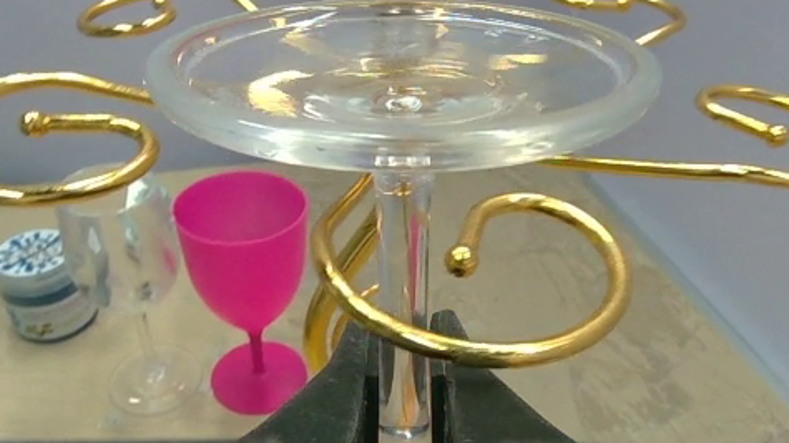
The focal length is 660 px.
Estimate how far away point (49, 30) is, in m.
0.648
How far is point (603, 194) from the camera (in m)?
0.771
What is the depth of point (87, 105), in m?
0.705
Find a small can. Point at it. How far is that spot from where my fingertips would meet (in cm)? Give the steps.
Where the fingertips would meet: pixel (408, 322), depth ≈ 15.0 cm
Small can: pixel (49, 311), depth ≈ 50.7 cm
Forward = object depth - fingertip depth = 50.7 - 15.0 = 35.7 cm
Right of the fingertips ≈ -28.4 cm
Down from the fingertips ≈ 3.0 cm
Distance = sqrt(forward^2 + right^2 + down^2) = sqrt(35.7^2 + (-28.4)^2 + 3.0^2) = 45.7 cm
